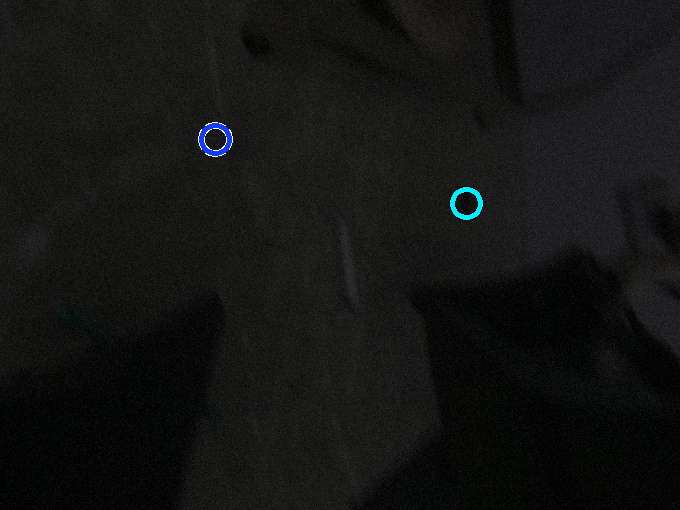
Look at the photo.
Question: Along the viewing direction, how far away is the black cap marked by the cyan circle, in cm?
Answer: 53.4 centimeters

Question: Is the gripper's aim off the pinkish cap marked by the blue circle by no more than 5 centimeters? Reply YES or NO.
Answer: NO

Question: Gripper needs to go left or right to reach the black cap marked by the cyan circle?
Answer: Right

